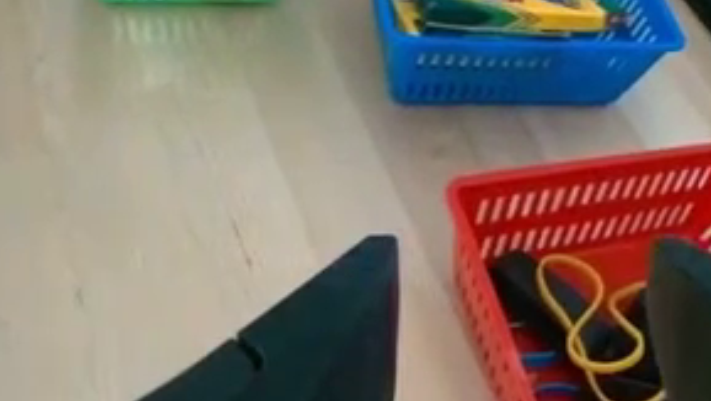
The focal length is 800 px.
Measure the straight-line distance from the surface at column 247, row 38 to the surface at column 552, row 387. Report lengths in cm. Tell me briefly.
Just about 23.0 cm.
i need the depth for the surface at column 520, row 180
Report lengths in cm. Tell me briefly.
Around 31.6 cm.
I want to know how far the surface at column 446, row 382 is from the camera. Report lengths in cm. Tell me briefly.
Approximately 32.4 cm.
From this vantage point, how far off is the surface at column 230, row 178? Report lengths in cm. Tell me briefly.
Somewhere near 36.6 cm.
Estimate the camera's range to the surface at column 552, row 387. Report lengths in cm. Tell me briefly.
31.8 cm from the camera.
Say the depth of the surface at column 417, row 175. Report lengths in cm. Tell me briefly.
Estimated at 38.0 cm.
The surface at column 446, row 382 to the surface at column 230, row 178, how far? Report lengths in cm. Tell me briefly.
Around 13.1 cm.
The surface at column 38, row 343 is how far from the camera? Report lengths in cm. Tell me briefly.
I'd estimate 31.5 cm.
